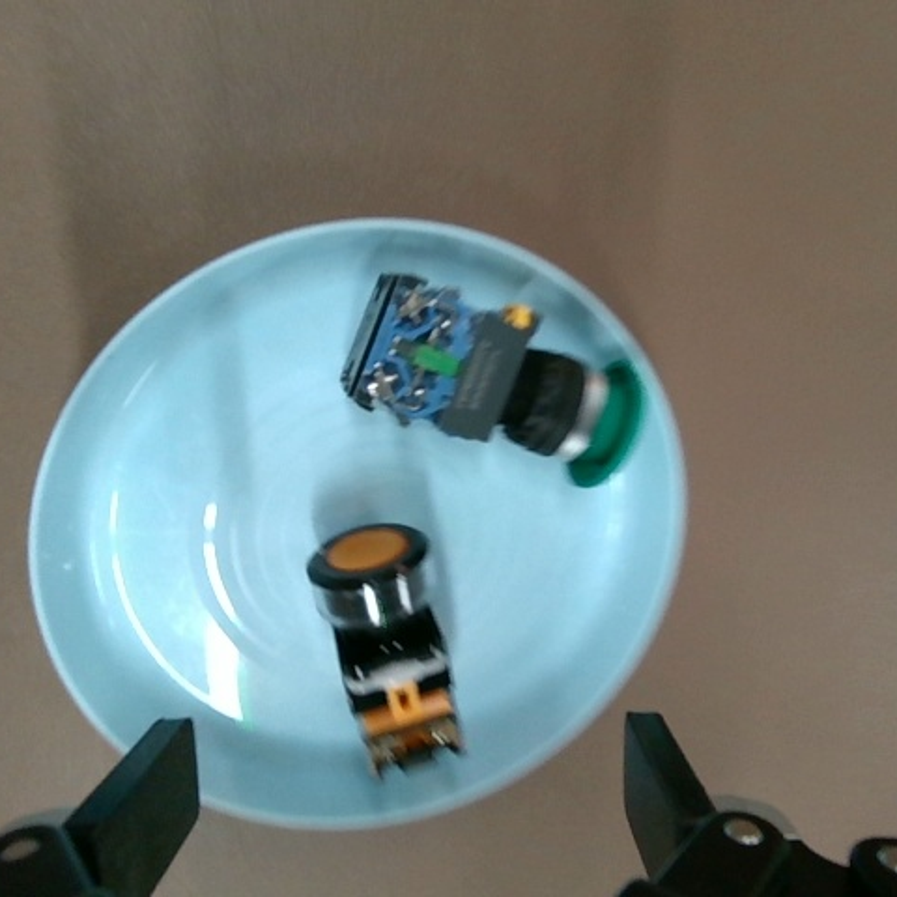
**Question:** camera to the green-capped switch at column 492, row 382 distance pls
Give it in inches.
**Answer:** Close to 7.2in.

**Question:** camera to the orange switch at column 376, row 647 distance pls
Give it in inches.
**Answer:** Close to 7.9in.

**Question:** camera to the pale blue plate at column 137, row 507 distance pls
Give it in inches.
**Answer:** Close to 7.9in.

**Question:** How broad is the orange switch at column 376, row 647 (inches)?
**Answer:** Somewhere near 1.1in.

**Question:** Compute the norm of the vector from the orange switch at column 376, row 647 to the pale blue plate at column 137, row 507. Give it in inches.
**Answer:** They're about 3.0in apart.

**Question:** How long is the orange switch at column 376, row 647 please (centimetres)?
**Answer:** Probably 7.3cm.

